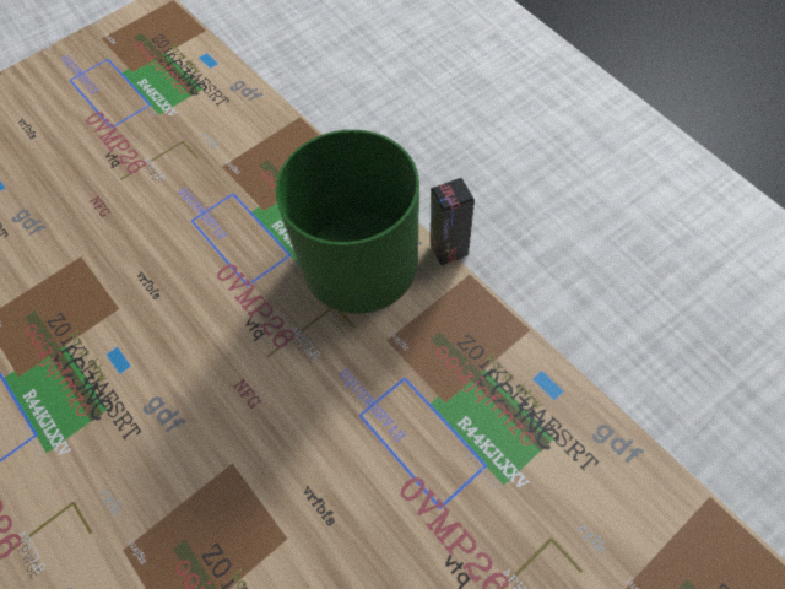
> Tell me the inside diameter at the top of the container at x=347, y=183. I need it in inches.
around 2.5 inches
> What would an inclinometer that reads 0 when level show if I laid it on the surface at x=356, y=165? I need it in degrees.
around 89 degrees
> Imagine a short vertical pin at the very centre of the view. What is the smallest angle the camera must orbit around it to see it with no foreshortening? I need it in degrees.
around 61 degrees
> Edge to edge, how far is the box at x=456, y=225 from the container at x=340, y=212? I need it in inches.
around 0.3 inches
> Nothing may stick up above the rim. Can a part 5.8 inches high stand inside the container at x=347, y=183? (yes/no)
no
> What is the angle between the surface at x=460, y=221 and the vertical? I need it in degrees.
around 0 degrees
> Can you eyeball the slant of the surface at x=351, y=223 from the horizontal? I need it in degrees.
around 0 degrees
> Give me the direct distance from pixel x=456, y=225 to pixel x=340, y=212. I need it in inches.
around 3.0 inches
